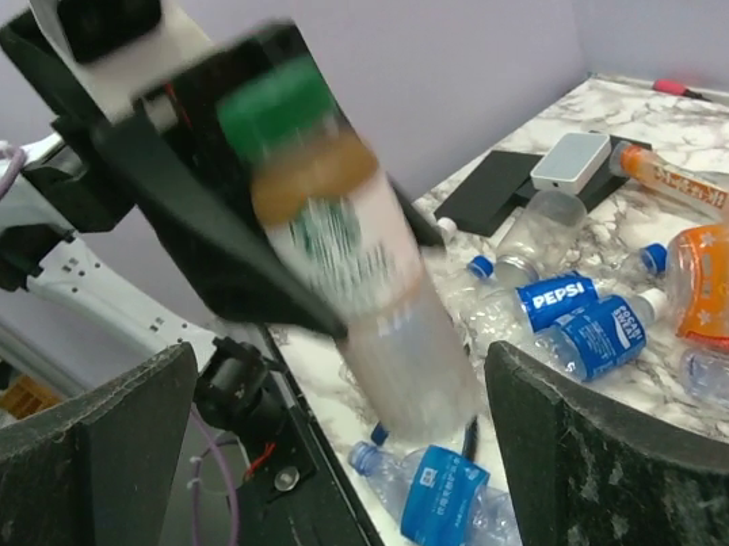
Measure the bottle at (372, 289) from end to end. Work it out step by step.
Physical span ≈ 16.3 cm
Edge pixels: (256, 80), (452, 433)
Span in the image = sqrt((452 - 256)^2 + (433 - 80)^2) = 404 px
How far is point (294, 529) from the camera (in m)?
0.561
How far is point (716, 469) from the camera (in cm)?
5.6
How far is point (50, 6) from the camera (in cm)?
18.9
